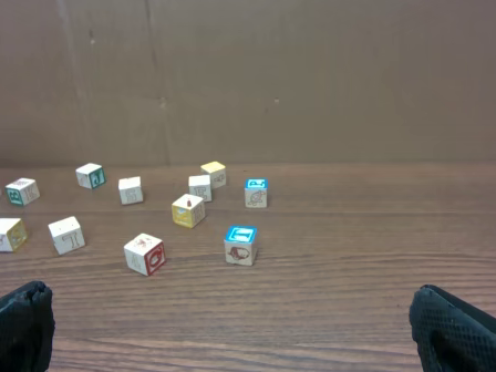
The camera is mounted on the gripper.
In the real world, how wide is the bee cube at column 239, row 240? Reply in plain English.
3.3 centimetres wide.
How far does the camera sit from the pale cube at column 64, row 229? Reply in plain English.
Maybe 42.4 centimetres.
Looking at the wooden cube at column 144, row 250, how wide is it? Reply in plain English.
My estimate is 4.7 centimetres.
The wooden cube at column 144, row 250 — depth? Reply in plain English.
The depth is 37.7 centimetres.
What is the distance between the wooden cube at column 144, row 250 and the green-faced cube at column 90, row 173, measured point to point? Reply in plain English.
Somewhere around 24.8 centimetres.
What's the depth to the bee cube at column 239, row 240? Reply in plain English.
It's 38.4 centimetres away.
